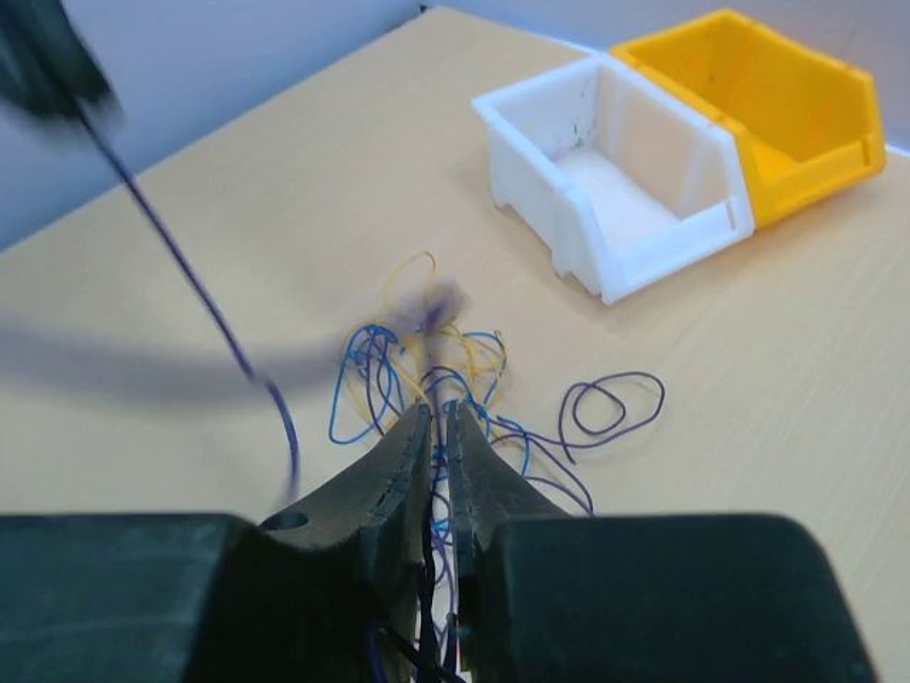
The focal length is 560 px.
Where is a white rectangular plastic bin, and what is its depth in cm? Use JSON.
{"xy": [623, 178], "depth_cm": 45.8}
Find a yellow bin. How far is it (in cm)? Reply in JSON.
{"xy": [798, 107], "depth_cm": 42.7}
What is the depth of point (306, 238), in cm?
46.3
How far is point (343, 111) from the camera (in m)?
0.576
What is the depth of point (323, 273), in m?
0.436
